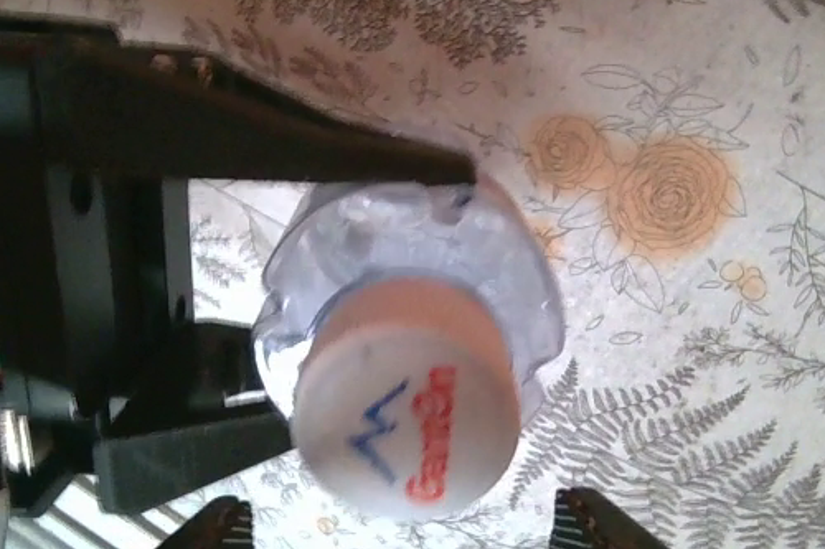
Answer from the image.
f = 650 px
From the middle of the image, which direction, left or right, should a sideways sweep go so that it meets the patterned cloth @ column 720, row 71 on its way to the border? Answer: right
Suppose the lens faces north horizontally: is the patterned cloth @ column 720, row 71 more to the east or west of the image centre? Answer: east
